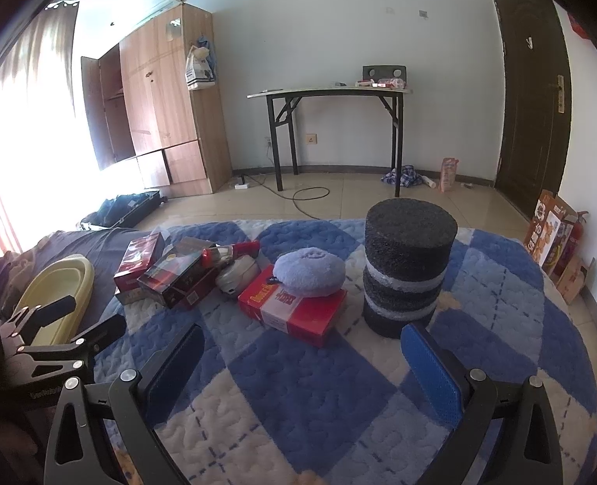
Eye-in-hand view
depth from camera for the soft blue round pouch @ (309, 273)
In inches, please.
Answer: 7.2
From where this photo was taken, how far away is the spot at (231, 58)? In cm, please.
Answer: 152.0
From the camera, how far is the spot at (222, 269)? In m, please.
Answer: 0.229
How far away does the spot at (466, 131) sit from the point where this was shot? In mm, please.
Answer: 1560
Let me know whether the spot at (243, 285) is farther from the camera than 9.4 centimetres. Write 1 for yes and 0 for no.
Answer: 1
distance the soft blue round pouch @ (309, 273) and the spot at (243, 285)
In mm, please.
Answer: 73
